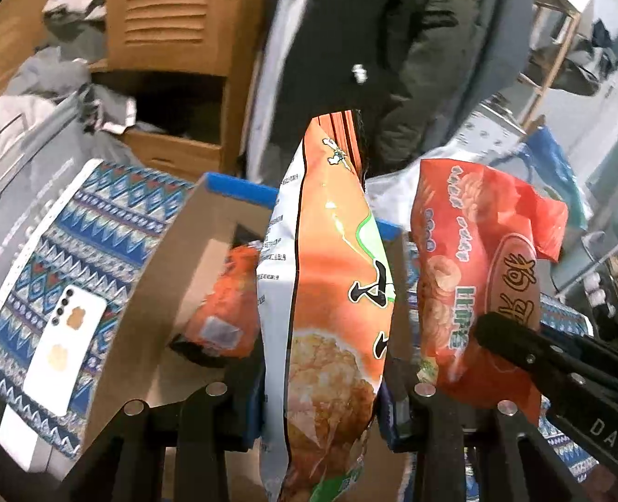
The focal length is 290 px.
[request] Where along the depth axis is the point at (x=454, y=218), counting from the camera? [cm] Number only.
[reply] 13.0
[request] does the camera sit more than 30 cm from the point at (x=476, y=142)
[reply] yes
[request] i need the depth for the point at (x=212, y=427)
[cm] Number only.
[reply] 6.0
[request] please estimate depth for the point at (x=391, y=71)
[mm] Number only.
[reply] 438
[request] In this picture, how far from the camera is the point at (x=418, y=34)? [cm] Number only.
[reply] 37.7
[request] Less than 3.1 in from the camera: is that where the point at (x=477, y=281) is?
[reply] no
